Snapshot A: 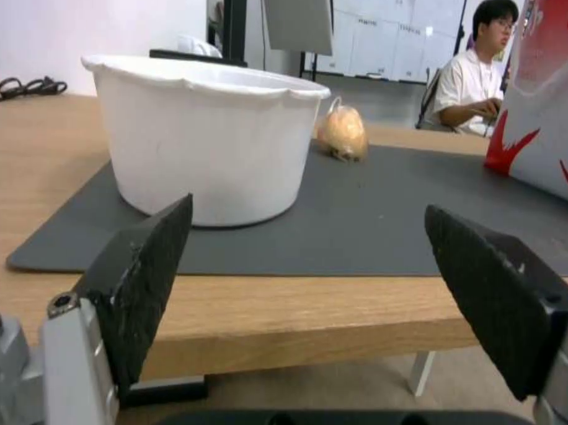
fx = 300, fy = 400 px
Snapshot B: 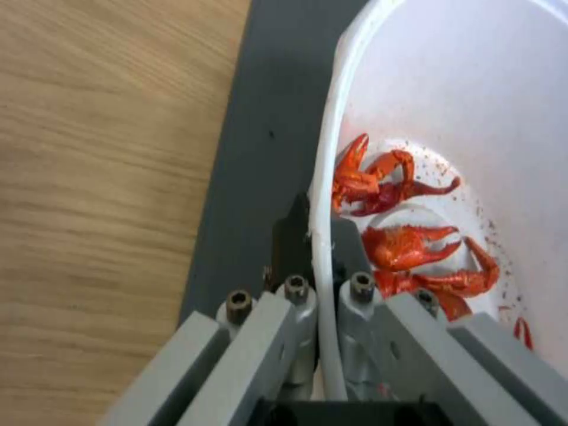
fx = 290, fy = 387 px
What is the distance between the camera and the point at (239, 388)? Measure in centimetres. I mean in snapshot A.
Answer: From where the picture was taken, the point at (239, 388) is about 110.7 centimetres away.
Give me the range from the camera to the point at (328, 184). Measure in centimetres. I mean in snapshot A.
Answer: The picture puts the point at (328, 184) at a depth of 40.7 centimetres.
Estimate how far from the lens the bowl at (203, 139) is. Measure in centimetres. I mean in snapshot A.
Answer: Relative to the camera, the bowl at (203, 139) sits at a depth of 23.4 centimetres.
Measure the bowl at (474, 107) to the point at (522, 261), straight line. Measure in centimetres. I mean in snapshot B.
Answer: The Euclidean distance from the bowl at (474, 107) to the point at (522, 261) measures 8.9 centimetres.
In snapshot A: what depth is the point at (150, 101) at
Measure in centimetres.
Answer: From the lens, the point at (150, 101) is about 21.8 centimetres away.
